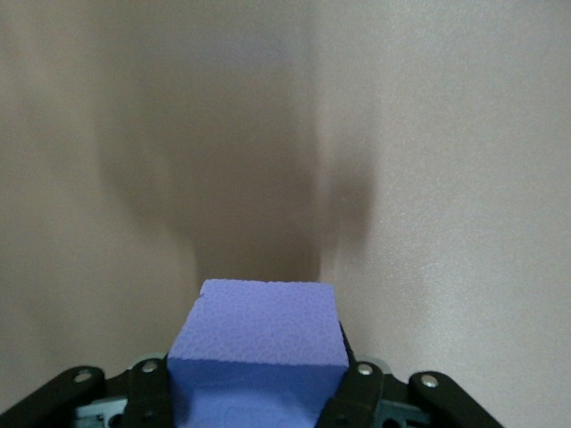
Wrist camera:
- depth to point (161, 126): 182mm
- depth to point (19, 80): 187mm
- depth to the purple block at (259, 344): 120mm
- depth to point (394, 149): 168mm
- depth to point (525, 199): 165mm
